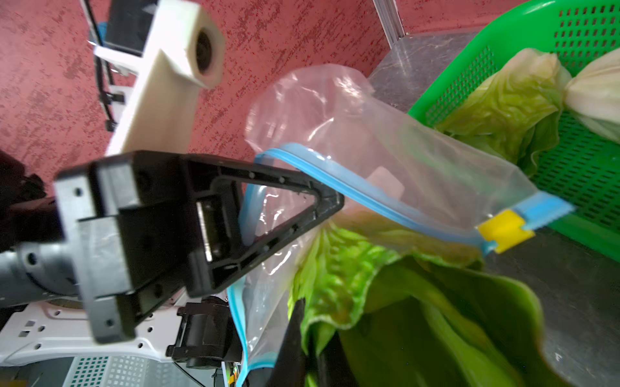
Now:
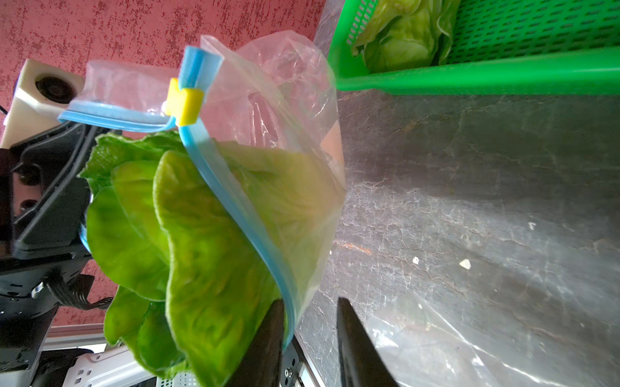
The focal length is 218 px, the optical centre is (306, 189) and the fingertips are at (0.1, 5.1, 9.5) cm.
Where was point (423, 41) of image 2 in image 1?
[511, 159]
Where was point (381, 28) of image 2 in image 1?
[481, 131]
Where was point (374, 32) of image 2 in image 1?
[470, 130]
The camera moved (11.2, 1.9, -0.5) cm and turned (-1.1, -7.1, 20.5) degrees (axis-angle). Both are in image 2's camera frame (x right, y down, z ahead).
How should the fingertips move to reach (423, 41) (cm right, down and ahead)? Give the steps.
Match in image 1: (511, 159)
Lens distortion: small
Without the rotation = (511, 159) rotated by (1.1, 7.1, -20.5) degrees = (541, 65)
Disparity in x = 541 - 423 = 118 px
Pixels from centre = 541 - 306 = 235 px
Depth = (focal length * move right - pixels from centre * move ahead) / disparity = (218 * 11.2 - 235 * (-0.5)) / 118 = (2441.6 - (-117.5)) / 118 = 2559.1 / 118 = 21.7 cm
Right of the camera ≈ 11.7 cm
Down from the camera ≈ -13.8 cm
Offset = (right, down, depth) - fingertips = (11.7, -13.8, 21.7) - (0.1, 5.1, 9.5) = (11.6, -18.9, 12.2) cm
Between the fingers? no
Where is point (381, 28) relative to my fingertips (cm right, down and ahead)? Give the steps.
Match in image 1: (481, 131)
Lens distortion: small
Without the rotation = (481, 131) rotated by (1.1, 7.1, -20.5) degrees = (494, 50)
Disparity in x = 494 - 381 = 113 px
Pixels from centre = 494 - 306 = 188 px
Depth = (focal length * move right - pixels from centre * move ahead) / disparity = (218 * 11.2 - 188 * (-0.5)) / 113 = (2441.6 - (-94)) / 113 = 2535.6 / 113 = 22.4 cm
Right of the camera ≈ 7.8 cm
Down from the camera ≈ -15.5 cm
Offset = (right, down, depth) - fingertips = (7.8, -15.5, 22.4) - (0.1, 5.1, 9.5) = (7.7, -20.6, 12.9) cm
Between the fingers? no
